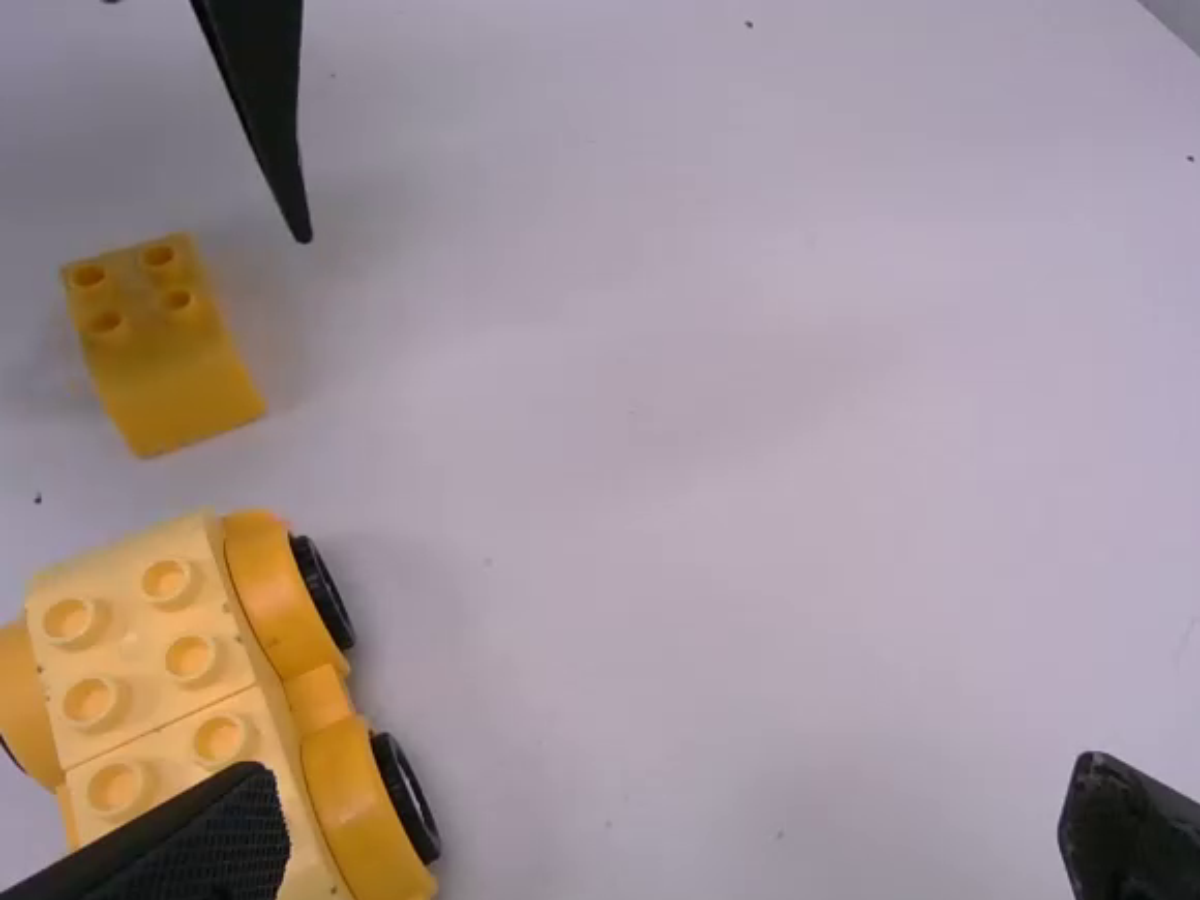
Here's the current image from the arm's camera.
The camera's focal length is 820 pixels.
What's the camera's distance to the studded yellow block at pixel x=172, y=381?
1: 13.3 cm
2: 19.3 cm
2
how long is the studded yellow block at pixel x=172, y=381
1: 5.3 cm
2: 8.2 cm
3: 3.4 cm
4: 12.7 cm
1
